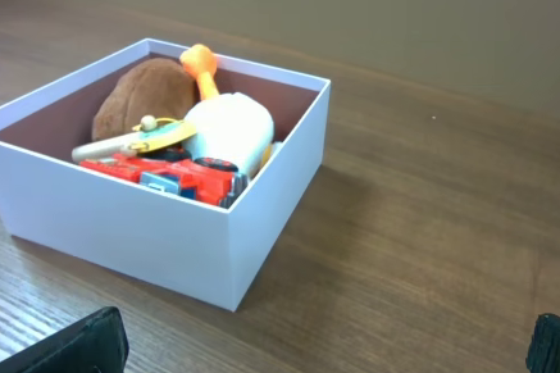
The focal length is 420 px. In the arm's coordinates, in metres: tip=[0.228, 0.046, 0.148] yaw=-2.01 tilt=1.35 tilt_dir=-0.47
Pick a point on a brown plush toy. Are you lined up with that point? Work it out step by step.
Brown plush toy: at (153, 91)
Going straight down, the gripper lands: below the picture
Offset right in the picture ≈ -0.136 m
Offset up in the picture ≈ 0.248 m
Picture right, in the arm's axes = (cos(yaw), sin(yaw)) = (cos(-2.01), sin(-2.01)) = (-0.425, -0.905)
Picture up, in the arm's axes = (-sin(yaw), cos(yaw)) = (0.905, -0.425)
Move = offset right · picture right + offset up · picture up = -0.136 · (-0.425, -0.905) + 0.248 · (0.905, -0.425) = (0.282, 0.018) m
Goal = tip + move = (0.228, 0.046) + (0.282, 0.018) = (0.510, 0.064) m
Distance to move = √(0.282² + 0.018²) = 0.283 m
Lined up (within 0.02 m)? 0.283 ≥ 0.02, so no
